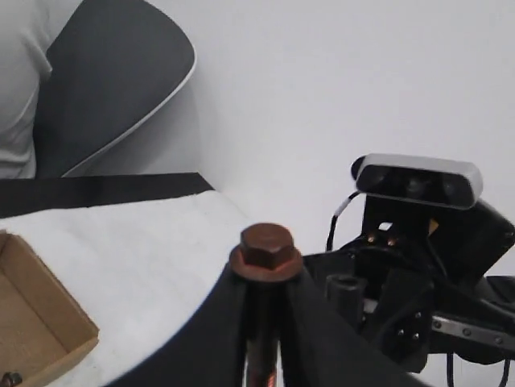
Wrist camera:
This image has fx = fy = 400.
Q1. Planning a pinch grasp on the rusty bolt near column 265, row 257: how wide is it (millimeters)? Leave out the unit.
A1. 18

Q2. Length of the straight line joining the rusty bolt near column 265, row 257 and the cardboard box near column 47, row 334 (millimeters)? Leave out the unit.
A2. 389

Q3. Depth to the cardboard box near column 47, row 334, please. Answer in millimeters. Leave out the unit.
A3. 395

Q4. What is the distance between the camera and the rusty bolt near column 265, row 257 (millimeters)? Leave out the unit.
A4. 97

